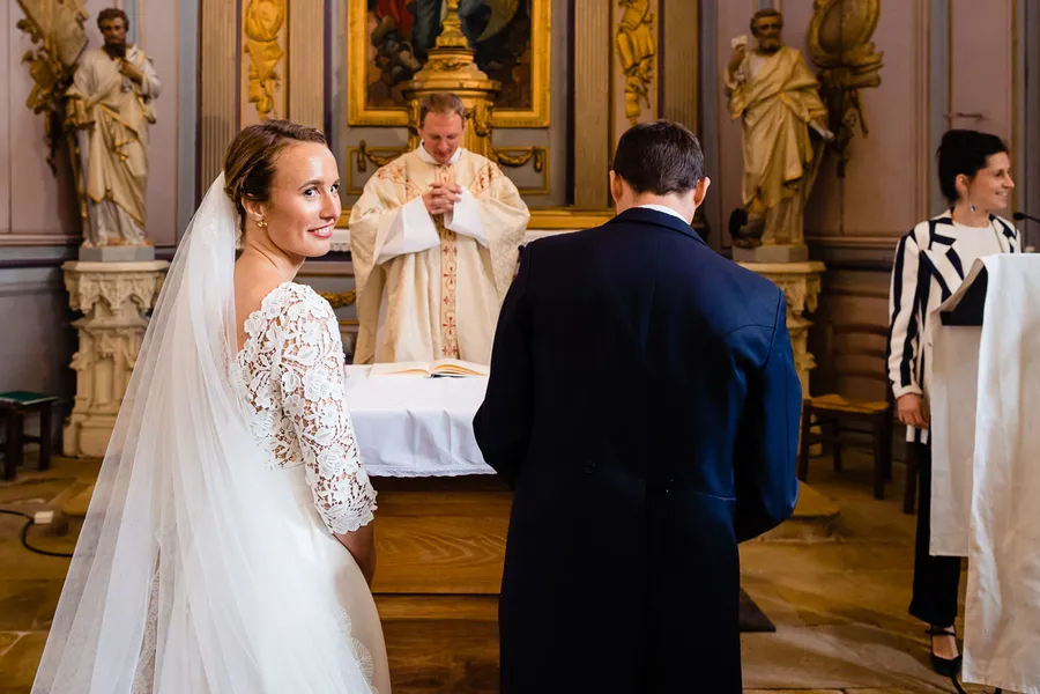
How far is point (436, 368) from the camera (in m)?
3.660
